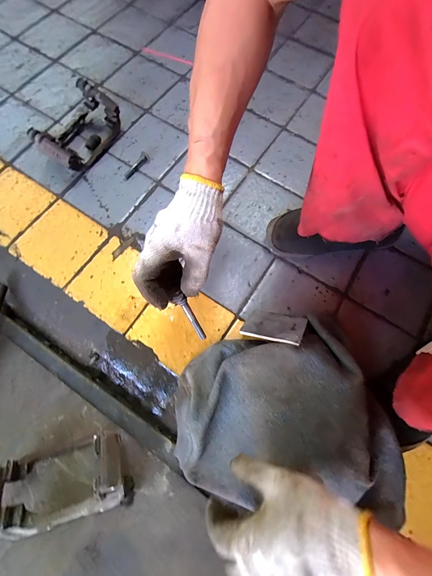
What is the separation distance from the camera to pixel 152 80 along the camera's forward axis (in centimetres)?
68.3

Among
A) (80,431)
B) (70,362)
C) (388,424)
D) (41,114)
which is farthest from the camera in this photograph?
(41,114)

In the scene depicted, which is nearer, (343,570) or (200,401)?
(343,570)

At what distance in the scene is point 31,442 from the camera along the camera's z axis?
0.47 meters

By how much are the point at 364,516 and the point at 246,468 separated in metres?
0.12

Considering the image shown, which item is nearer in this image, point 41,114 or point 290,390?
point 290,390

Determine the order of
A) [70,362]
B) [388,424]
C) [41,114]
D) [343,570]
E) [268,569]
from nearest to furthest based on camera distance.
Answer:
[343,570] → [268,569] → [388,424] → [70,362] → [41,114]

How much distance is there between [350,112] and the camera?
26.3 centimetres

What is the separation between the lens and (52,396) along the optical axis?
18.98 inches

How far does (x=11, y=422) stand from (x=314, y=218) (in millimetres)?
637

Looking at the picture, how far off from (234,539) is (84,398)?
340 mm

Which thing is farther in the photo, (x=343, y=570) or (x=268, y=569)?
(x=268, y=569)

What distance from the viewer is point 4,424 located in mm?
481

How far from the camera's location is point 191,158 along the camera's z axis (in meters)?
0.31

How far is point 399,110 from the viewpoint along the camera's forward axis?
23.7 cm

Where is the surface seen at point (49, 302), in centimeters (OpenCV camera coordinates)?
(-32.6, 2.8, 52.1)

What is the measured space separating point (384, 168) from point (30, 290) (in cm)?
62.1

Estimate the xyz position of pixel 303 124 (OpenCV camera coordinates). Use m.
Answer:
(0.217, -0.406, 0.656)

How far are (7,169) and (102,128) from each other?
23.3 cm

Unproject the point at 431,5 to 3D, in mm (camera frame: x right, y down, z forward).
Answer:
(141, -185, 172)

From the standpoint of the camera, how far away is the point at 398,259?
559mm

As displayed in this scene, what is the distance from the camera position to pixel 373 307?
530 mm

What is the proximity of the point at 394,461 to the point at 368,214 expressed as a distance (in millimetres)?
352
